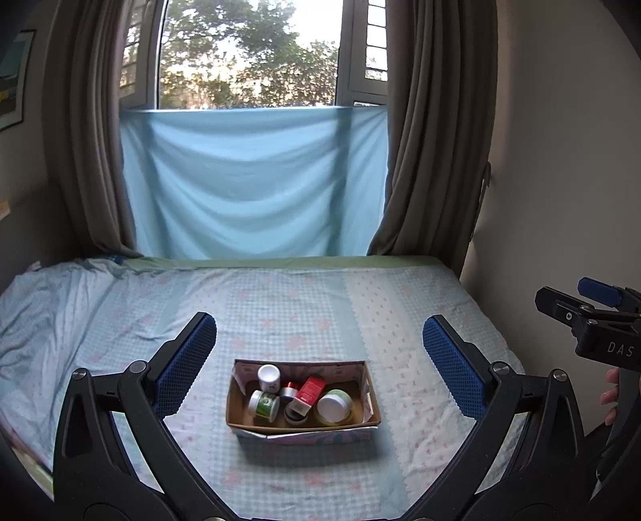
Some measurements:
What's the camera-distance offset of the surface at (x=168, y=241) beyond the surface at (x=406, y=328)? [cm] 40.2 centimetres
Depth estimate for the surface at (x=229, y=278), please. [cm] 86.5 centimetres
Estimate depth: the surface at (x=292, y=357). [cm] 62.1 centimetres
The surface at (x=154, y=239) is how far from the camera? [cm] 111.0 centimetres
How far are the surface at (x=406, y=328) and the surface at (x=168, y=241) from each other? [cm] 117.9 centimetres
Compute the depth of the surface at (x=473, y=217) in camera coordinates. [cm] 95.7 centimetres
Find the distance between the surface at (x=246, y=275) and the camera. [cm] 88.9 centimetres
